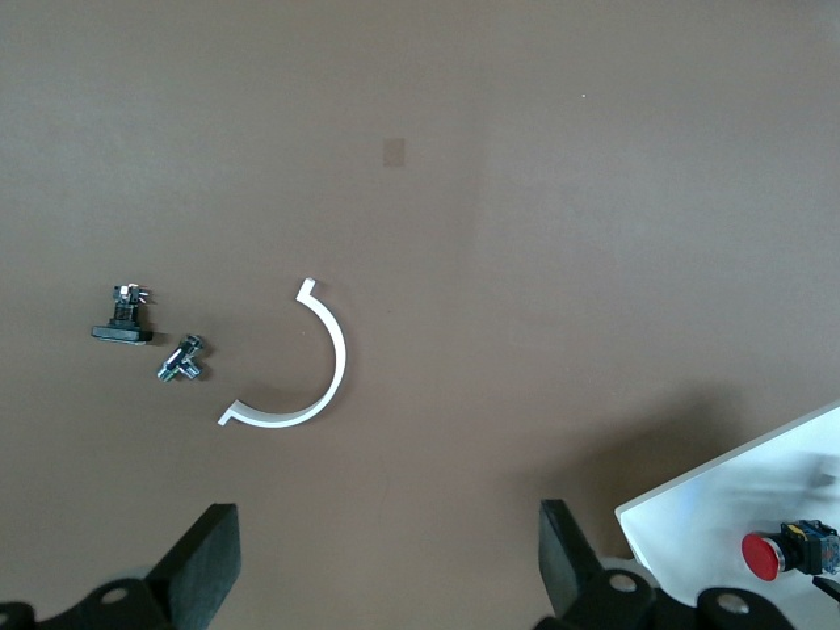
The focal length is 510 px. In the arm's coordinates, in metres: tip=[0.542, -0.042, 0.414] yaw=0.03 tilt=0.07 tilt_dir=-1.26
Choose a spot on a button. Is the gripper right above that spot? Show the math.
Button: pixel (773, 551)
Spot straight below the gripper: (408, 318)
Gap right in the image ≈ 0.318 m
Gap up in the image ≈ -0.189 m
Image right, in the arm's axes = (cos(yaw), sin(yaw)) = (cos(0.03), sin(0.03)) = (1.000, 0.030)
Image up, in the arm's axes = (-sin(yaw), cos(yaw)) = (-0.030, 1.000)
Move = gap right × image right + gap up × image up = 0.318 × (1.000, 0.030) + (-0.189) × (-0.030, 1.000) = (0.324, -0.179) m
Goal = tip + move = (0.542, -0.042) + (0.324, -0.179) = (0.866, -0.221) m
Distance to move = √(0.324² + (-0.179)²) = 0.370 m
Lined up (within 0.02 m)? 0.370 ≥ 0.02, so no
